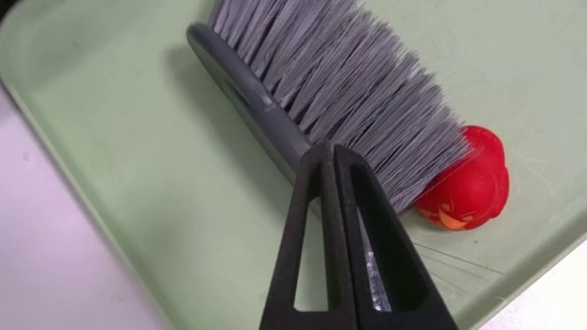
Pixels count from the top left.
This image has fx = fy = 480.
**Question:** Straight-line distance, pixel 403,220 to pixel 473,124 in millimeters?
**Answer:** Roughly 63 millimeters in a straight line.

**Question:** need distance pixel 10,98 to pixel 219,298
[millimeters]
**Answer:** Roughly 153 millimeters.

**Question:** Estimate how far from the lens pixel 219,298 is. [millimeters]
**Answer:** Estimated at 231 millimeters.

**Question:** Is pixel 473,124 out past 100 millimeters from the camera?
**Answer:** yes

**Question:** Between pixel 234,36 and pixel 401,35, which is at greater depth?
**Answer:** Pixel 401,35.

**Question:** In this picture, how far from the camera is pixel 403,220 in millimeters?
**Answer:** About 239 millimeters from the camera.

**Question:** Need depth of pixel 10,98 from the camera. [millimeters]
**Answer:** About 253 millimeters.

